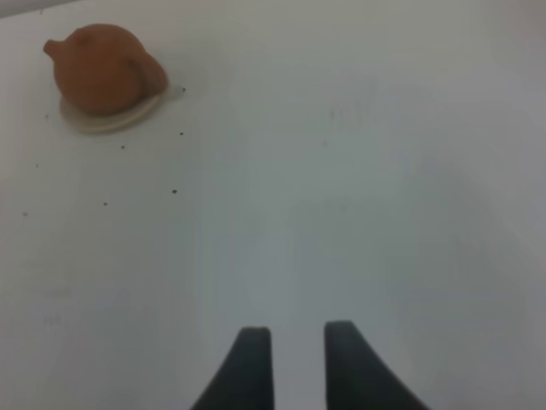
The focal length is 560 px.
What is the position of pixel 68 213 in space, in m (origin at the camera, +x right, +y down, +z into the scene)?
(-0.177, 0.007, 0.489)

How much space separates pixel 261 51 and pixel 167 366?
336 mm

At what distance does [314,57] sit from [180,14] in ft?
0.621

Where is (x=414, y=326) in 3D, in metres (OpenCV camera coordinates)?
(0.092, 0.079, 0.365)

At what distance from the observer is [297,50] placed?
22.25 inches

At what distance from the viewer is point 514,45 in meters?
0.508

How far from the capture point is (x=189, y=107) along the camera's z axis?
54.5 cm

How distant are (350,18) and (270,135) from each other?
173 millimetres

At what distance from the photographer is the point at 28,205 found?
1.659ft

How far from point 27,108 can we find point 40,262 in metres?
0.210

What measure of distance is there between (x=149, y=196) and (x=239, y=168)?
3.19 inches

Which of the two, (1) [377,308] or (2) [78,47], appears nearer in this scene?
(1) [377,308]

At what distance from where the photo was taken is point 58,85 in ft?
1.709

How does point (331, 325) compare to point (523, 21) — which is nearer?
point (331, 325)

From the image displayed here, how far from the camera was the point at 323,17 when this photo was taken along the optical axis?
0.589m

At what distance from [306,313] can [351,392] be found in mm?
301

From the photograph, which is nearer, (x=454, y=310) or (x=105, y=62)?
(x=454, y=310)

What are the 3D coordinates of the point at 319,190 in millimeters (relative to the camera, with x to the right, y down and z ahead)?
(38, -12, 449)

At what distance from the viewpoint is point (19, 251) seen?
1.548ft

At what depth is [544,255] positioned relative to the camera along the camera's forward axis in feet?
1.244

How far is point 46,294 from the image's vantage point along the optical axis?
0.439m
